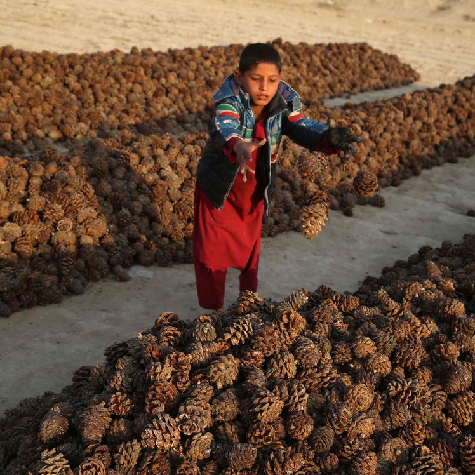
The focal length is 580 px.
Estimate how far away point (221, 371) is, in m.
2.904
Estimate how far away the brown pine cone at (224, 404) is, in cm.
275.2
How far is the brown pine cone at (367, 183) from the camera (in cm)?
384.8
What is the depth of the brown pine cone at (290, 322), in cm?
325.8
